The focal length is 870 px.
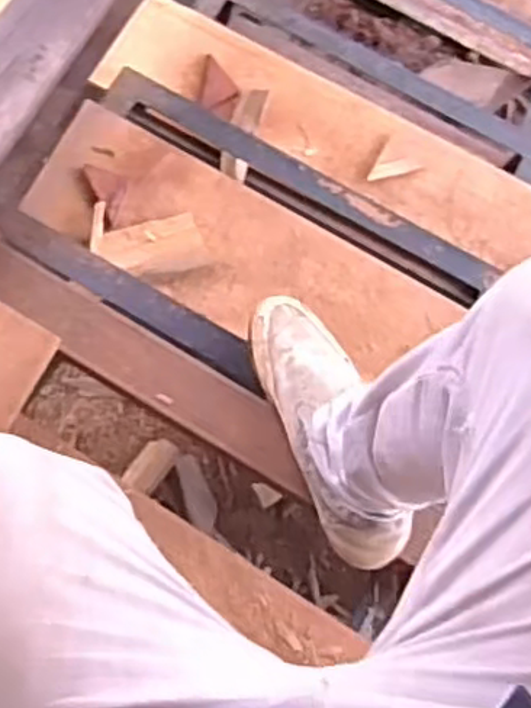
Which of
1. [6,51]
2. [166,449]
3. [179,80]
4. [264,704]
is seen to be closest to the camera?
[264,704]

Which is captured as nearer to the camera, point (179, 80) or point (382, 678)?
point (382, 678)

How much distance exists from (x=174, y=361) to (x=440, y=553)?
462 millimetres

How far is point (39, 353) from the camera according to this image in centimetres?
79.3

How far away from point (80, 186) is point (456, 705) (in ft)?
2.656

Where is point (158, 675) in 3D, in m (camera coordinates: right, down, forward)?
(-0.057, 0.164, 0.471)

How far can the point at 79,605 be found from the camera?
1.639 ft

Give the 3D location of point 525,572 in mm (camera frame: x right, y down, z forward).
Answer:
(126, 105, 460)

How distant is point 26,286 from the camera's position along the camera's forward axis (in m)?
0.916

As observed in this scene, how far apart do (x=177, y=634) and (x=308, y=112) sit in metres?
0.950

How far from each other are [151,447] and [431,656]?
3.444 ft

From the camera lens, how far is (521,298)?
49.0 centimetres

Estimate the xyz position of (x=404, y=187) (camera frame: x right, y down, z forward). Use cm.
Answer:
(20.2, -24.7, 129.4)

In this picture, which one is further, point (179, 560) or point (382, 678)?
point (179, 560)

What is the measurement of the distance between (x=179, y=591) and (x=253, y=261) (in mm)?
631

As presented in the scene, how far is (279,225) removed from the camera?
1125 millimetres

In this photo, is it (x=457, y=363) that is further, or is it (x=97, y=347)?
(x=97, y=347)

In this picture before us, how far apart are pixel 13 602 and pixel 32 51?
59.0cm

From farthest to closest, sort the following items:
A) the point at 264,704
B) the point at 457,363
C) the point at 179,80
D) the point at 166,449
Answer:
the point at 166,449
the point at 179,80
the point at 457,363
the point at 264,704

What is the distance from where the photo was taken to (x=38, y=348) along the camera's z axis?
2.603ft

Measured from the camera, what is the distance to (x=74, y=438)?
150.7cm

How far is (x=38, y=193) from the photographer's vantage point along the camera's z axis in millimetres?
1065

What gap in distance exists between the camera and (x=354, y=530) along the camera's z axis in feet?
2.722
